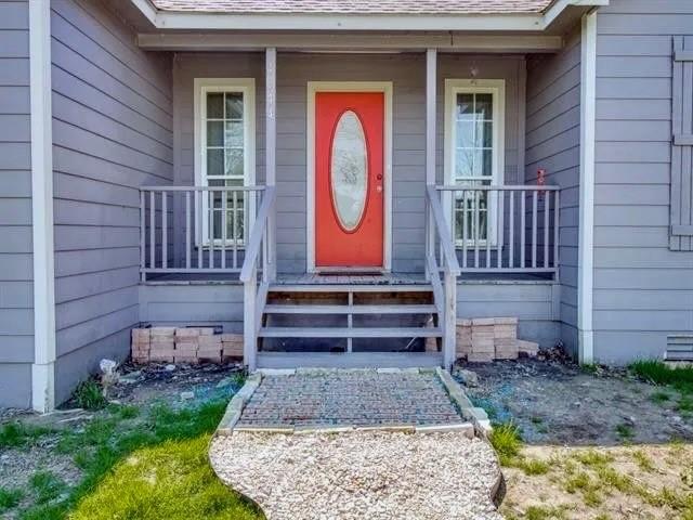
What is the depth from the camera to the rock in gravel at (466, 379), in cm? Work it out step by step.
Edge pixels: (454, 372), (478, 382)
Physical size across the view ≈ 20.1 cm
Size in pixels = √((478 - 454)² + (382 - 372)²) = 26 px
Focal length ≈ 560 px
Distance = focal length × physical size / size in pixels = 560 × 20.1 / 26 = 432.9 cm
